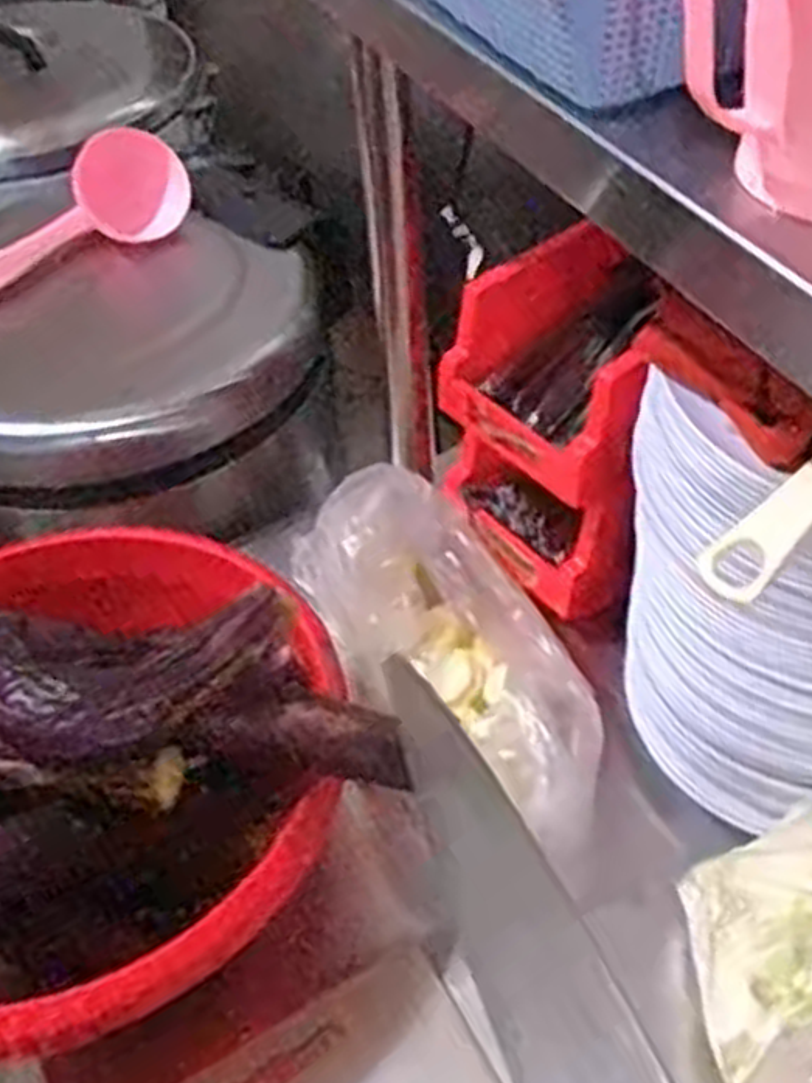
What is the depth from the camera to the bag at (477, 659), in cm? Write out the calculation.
Edges: (448, 498), (562, 874)
Actual span parallel to the image plane ≈ 26.3 cm
Apparent span = √((562 - 448)² + (874 - 498)²) = 393 px
Focal length ≈ 1140 px
Depth = focal length × actual span / apparent span = 1140 × 26.3 / 393 = 76.3 cm
